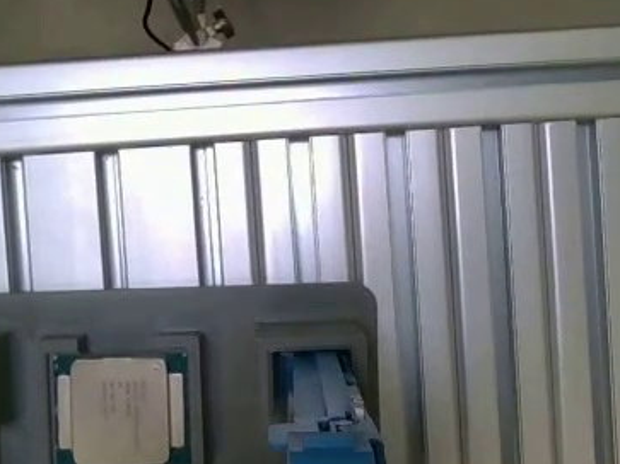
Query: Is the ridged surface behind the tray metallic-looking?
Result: Yes, it looks like silvery metal.
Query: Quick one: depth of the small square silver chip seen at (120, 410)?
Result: 251 millimeters.
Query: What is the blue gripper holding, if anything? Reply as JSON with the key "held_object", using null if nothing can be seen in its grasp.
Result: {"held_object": null}
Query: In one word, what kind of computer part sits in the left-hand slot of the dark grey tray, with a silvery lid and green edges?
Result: Processor
